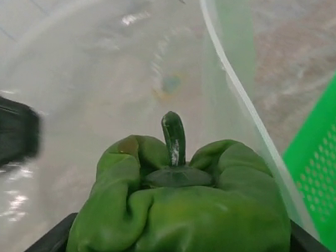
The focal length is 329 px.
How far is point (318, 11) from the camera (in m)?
0.47
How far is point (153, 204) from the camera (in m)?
0.08
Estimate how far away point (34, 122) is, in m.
0.10
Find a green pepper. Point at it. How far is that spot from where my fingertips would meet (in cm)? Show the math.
Where the fingertips would meet: pixel (176, 230), depth: about 9.5 cm
Green pepper: pixel (174, 236), depth: about 6.9 cm
Ahead = object depth - fingertip depth = 6.9 - 9.5 = -2.6 cm
Right of the fingertips: about -0.1 cm
Down from the fingertips: about -0.8 cm
Total distance = sqrt(ahead^2 + right^2 + down^2) = sqrt((-2.6)^2 + (-0.1)^2 + (-0.8)^2) = 2.7 cm
